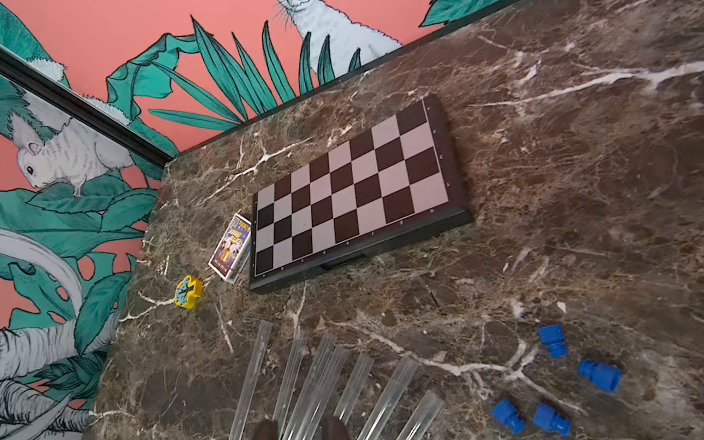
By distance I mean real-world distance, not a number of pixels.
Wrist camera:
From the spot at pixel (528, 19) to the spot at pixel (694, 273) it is 0.281 meters.
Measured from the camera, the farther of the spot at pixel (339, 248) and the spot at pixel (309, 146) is the spot at pixel (309, 146).
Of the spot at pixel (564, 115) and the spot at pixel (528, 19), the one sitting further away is the spot at pixel (528, 19).
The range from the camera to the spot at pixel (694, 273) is 0.288 meters.
